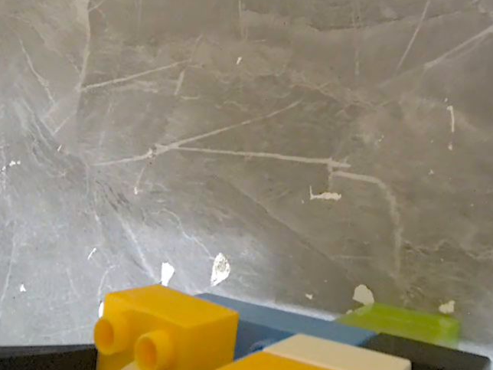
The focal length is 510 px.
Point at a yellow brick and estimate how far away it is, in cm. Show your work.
Position in the image: (162, 335)
Opposite edges: (97, 349), (237, 325)
Apparent span = √((237 - 97)² + (349 - 325)²) = 142 px
Real span ≈ 3.5 cm
Distance = focal length · real span / apparent span = 510 · 3.5 / 142 = 12.6 cm
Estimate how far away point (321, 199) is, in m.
0.181
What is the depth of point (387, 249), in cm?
17.0
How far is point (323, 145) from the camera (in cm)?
18.2
